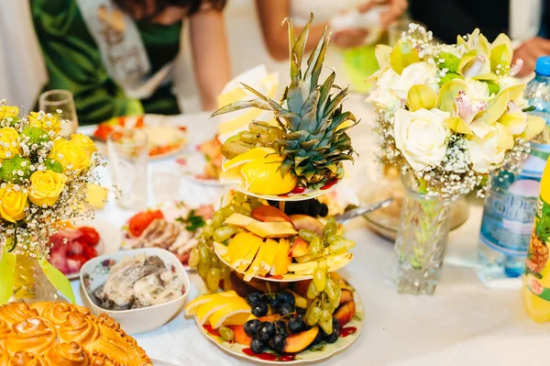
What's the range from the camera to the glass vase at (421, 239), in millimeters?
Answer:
1546 millimeters
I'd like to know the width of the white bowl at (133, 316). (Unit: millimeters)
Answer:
169 millimeters
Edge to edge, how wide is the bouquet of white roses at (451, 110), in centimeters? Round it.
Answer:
29 centimeters
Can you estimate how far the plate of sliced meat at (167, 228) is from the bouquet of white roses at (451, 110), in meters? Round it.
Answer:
0.55 meters
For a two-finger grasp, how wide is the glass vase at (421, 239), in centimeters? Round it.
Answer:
8 centimeters
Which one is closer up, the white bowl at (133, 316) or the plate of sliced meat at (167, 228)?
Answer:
the white bowl
